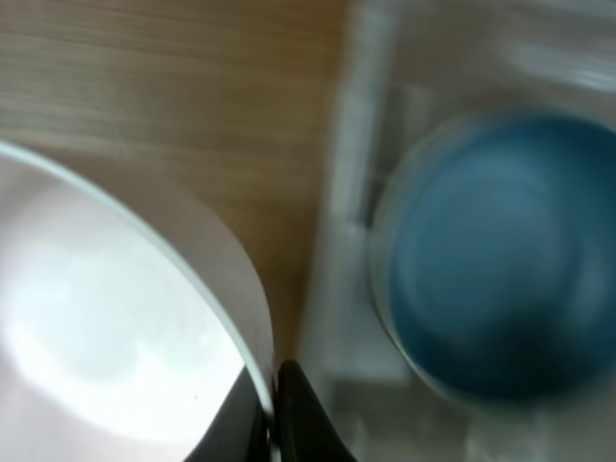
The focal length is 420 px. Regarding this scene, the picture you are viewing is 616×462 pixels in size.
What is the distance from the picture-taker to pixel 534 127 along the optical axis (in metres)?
0.295

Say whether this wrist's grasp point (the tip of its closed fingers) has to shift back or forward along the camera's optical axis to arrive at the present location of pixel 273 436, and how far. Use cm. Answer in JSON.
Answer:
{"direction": "back", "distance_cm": 2.2}

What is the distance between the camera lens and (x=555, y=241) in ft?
1.118

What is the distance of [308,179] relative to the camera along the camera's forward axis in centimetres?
33.0

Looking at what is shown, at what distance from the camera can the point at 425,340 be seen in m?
0.331

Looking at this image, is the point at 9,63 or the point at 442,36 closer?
the point at 9,63

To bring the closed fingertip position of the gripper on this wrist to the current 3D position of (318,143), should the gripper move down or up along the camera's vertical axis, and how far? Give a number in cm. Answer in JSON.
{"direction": "up", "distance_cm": 10.3}

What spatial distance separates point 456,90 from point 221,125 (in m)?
0.189

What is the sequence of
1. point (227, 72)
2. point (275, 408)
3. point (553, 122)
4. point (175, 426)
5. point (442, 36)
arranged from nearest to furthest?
point (275, 408), point (175, 426), point (553, 122), point (227, 72), point (442, 36)

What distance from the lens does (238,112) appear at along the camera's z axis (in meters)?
0.317

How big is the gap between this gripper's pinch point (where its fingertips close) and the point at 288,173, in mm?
245

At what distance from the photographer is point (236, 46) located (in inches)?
12.33

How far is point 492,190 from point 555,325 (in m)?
0.117

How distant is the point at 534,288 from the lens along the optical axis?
34.8 centimetres

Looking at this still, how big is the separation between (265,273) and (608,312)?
0.263 metres

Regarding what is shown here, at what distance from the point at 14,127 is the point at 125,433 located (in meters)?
0.262

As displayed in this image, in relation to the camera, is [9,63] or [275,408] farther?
[9,63]

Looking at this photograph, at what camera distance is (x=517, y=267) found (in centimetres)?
34.8

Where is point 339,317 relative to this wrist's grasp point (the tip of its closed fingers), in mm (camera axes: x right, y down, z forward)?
(33, 36, 247)

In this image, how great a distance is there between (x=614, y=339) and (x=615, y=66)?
222 millimetres

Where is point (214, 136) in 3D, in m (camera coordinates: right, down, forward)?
(-0.072, -0.072, 0.316)

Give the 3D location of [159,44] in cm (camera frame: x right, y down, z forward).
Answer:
(-11.2, -14.0, 30.4)

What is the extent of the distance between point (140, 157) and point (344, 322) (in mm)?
207

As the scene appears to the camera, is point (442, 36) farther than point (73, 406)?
Yes

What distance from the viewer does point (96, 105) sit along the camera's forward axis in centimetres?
30.1

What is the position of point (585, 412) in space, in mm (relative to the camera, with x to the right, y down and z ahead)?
(245, 161, 384)

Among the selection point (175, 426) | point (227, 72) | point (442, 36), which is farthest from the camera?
point (442, 36)
